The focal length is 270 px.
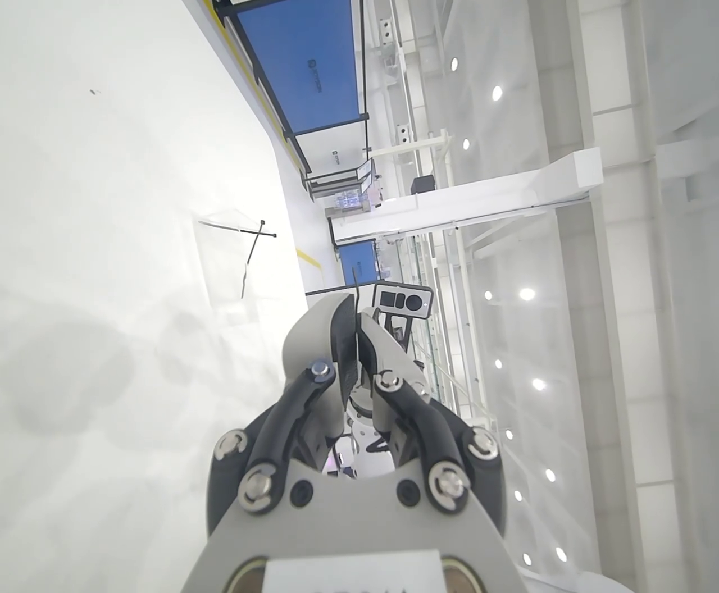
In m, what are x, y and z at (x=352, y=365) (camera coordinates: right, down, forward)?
(-0.001, 0.025, 0.119)

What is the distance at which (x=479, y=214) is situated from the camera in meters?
2.786

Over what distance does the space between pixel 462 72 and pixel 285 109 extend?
2871 mm

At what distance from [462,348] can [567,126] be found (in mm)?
3460

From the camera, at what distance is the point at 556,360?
3088mm

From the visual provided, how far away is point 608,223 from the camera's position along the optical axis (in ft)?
7.068

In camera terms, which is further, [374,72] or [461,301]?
[461,301]

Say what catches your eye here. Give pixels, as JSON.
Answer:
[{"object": "strap", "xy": [356, 286]}]

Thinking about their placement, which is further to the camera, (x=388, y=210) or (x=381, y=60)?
(x=381, y=60)

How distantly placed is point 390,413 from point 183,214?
272 mm

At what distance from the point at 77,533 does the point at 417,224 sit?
3190 mm

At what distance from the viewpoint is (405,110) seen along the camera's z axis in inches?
157.37

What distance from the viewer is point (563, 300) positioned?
2.885 m

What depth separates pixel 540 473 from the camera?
357.6 centimetres

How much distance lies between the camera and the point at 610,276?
86.58 inches

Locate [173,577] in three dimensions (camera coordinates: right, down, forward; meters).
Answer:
(-0.119, 0.174, 0.157)

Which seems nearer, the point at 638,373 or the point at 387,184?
the point at 638,373

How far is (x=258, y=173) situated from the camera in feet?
1.527
